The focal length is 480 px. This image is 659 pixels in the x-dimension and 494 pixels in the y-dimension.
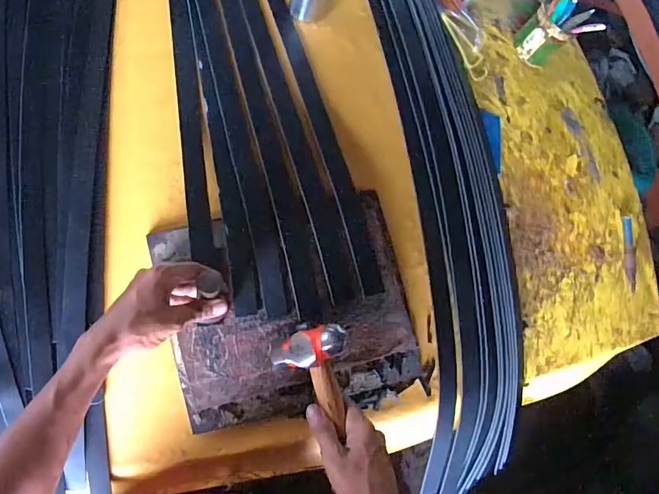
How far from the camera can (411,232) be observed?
65.0 cm

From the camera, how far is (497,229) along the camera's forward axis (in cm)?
67.2

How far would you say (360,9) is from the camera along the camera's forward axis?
734 mm

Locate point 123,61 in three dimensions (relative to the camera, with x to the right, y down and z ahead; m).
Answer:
(-0.273, -0.277, 0.607)

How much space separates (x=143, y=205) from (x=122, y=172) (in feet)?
0.178

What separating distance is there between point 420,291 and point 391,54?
370 millimetres

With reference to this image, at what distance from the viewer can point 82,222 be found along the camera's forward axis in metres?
0.533

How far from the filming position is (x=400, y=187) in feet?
2.134

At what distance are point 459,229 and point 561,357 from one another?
264 millimetres

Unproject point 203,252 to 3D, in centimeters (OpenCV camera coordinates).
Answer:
(-14.6, 0.5, 55.0)

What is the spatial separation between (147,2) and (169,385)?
22.36 inches

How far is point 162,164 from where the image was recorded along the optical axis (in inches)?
22.98

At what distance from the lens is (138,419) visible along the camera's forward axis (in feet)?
1.646

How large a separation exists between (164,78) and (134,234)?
0.233 meters

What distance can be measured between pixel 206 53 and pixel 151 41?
84 millimetres

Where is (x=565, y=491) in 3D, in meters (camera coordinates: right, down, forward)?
(0.726, 0.633, 1.132)

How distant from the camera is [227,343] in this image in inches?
20.86

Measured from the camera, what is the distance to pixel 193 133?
1.983ft
